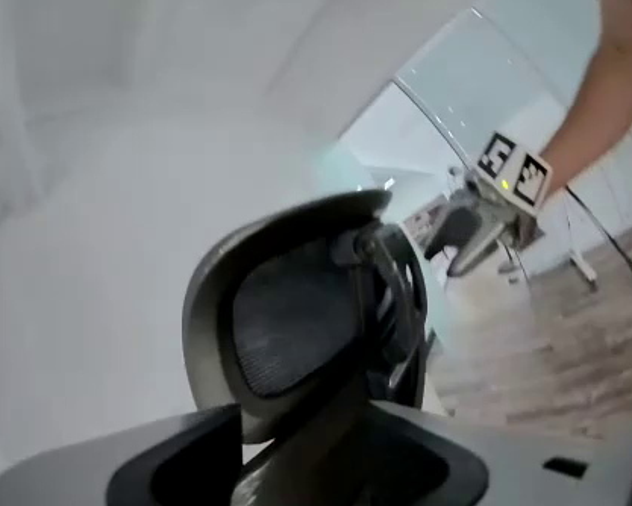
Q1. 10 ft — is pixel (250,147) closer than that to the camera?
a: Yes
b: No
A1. a

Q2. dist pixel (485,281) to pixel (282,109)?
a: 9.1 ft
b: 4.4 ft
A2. a

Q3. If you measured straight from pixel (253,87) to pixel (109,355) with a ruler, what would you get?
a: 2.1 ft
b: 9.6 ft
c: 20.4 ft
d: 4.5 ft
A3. b

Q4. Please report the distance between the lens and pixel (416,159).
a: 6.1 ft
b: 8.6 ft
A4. b

